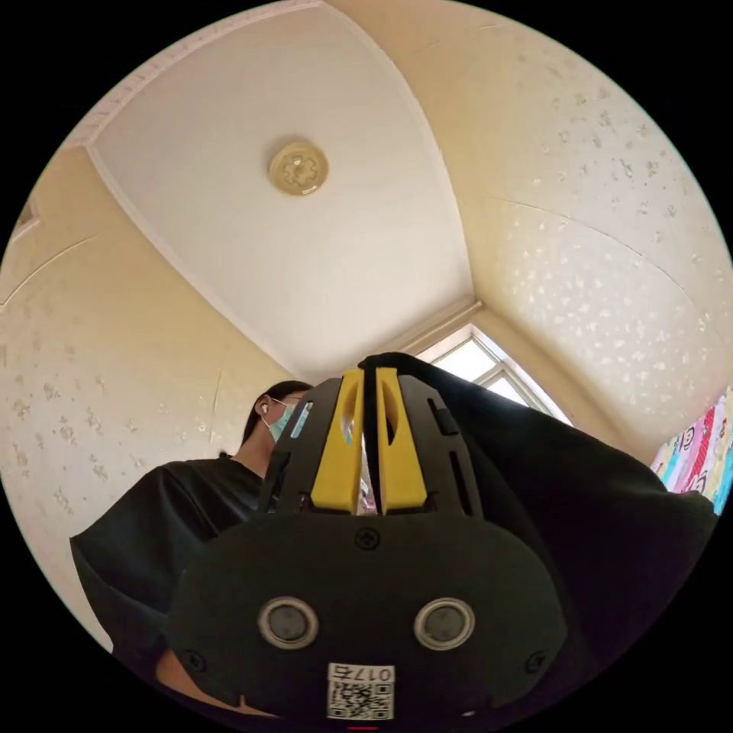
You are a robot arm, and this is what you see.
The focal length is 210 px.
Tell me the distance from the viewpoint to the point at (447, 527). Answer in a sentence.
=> I'd estimate 45 millimeters.
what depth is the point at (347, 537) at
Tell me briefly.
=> Approximately 45 millimeters.
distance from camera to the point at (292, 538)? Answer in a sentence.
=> I'd estimate 43 millimeters.
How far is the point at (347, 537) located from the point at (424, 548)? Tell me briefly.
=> 20 millimeters
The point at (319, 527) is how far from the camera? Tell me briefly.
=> Somewhere near 47 millimeters.
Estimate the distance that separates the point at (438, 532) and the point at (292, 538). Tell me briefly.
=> Close to 38 millimeters.
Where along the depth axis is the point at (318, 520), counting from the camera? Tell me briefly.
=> Maybe 48 millimeters.
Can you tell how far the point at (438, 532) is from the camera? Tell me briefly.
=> 45 millimeters.
